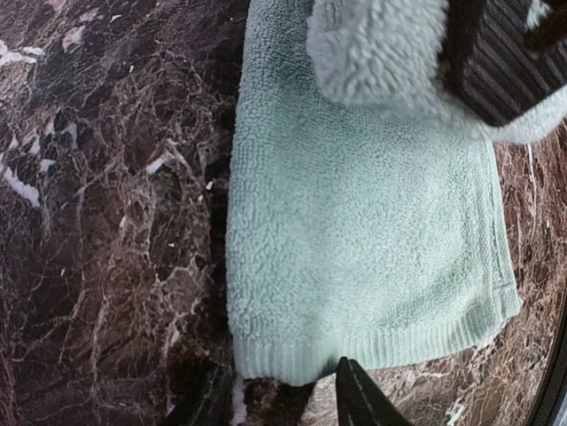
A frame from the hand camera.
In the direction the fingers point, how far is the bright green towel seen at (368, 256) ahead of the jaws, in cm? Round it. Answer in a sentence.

Projected onto the approach axis, the distance from the fingertips to the bright green towel seen at (368, 256) comes to 3 centimeters.

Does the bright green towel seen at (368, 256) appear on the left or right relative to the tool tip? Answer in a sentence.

To line up with the bright green towel seen at (368, 256), the gripper must shift right.

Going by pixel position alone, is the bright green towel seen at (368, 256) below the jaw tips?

No.

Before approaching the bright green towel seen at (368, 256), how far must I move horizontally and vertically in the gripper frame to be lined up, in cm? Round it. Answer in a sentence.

The sideways and vertical offset from the gripper's axis to the bright green towel seen at (368, 256) is 3 centimeters to the right and 3 centimeters up.

